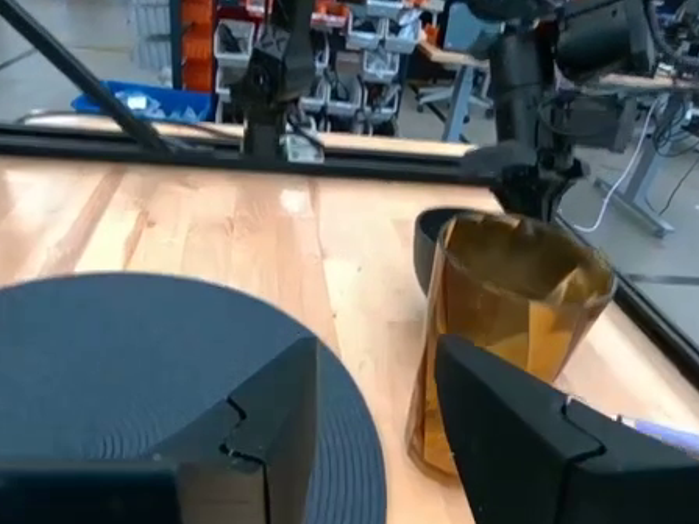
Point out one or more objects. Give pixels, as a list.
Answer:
- cup [504, 346]

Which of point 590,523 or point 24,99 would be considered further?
point 24,99

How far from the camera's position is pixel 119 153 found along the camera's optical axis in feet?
2.090

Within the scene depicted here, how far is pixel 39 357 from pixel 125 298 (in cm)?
8.4

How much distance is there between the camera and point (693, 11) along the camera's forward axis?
3870 millimetres

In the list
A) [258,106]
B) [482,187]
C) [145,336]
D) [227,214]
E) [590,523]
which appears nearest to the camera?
[590,523]

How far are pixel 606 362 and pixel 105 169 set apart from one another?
59.3 cm

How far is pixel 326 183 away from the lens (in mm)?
676

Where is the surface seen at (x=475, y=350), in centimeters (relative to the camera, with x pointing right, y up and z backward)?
(2.3, -1.7, -9.6)

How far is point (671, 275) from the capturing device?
7.920 feet

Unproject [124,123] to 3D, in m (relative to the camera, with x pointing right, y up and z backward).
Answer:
(-0.285, 0.174, -0.623)

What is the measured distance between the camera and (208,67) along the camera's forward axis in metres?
2.505

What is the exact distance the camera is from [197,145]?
0.687 meters

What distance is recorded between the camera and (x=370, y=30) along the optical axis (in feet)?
6.901

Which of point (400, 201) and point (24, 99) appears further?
point (24, 99)

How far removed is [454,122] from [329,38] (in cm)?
89.7

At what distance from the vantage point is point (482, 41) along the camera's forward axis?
47.5 cm

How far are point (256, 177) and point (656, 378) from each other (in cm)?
49.3
